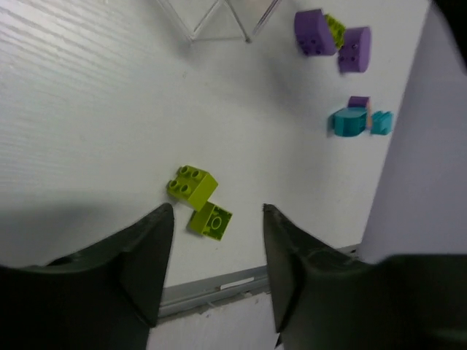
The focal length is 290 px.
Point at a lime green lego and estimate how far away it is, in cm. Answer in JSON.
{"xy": [193, 185], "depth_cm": 24.7}
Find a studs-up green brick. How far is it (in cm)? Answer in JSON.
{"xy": [336, 27], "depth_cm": 36.0}
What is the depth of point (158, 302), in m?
0.12
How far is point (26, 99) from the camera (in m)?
0.17
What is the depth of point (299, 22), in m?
0.33
